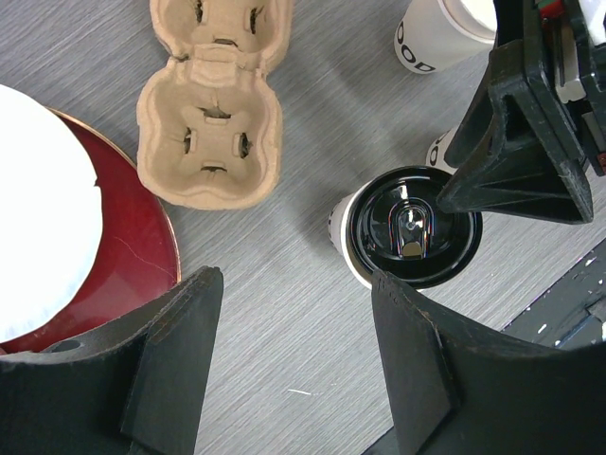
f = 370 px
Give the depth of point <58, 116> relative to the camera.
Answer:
about 30.8 centimeters
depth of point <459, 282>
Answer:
about 39.7 centimeters
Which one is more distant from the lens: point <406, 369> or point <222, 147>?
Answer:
point <222, 147>
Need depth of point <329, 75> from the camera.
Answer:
about 36.0 centimeters
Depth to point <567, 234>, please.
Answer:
about 41.2 centimeters
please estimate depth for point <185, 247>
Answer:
about 35.3 centimeters
